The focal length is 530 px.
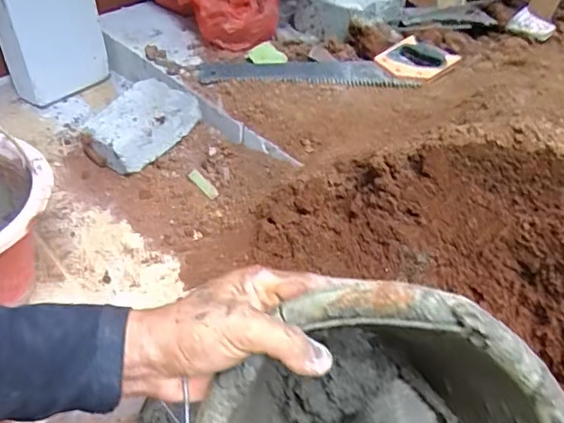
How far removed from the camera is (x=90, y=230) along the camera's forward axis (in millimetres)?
877

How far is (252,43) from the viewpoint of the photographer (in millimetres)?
1186

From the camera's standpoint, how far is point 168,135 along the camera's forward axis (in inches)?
38.46

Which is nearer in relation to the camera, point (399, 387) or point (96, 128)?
point (399, 387)

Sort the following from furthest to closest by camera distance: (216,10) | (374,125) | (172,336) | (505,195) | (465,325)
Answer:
(216,10) > (374,125) > (505,195) > (465,325) > (172,336)

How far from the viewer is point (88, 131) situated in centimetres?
95.7

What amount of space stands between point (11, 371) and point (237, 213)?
0.622 meters

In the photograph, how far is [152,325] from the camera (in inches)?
13.22

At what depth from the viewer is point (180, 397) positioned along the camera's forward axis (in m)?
0.347

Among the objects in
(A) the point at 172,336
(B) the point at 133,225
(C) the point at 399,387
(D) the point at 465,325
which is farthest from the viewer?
(B) the point at 133,225

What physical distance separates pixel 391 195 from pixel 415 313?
1.239 feet

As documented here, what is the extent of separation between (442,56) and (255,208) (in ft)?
1.826

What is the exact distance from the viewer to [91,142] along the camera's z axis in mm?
939

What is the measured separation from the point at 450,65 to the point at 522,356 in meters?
0.865

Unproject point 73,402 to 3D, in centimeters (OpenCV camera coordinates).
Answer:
(-13.7, 12.6, 33.7)

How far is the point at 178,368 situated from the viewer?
332mm

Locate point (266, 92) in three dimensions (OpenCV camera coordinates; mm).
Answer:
(-30, -231, 1022)

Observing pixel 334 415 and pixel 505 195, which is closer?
pixel 334 415

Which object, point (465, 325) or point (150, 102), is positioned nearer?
point (465, 325)

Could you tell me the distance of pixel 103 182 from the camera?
960 mm

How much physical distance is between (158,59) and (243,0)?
0.232 metres

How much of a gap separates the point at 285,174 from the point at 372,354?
44.8 cm

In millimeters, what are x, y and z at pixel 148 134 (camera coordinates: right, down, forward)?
(-245, -141, 948)
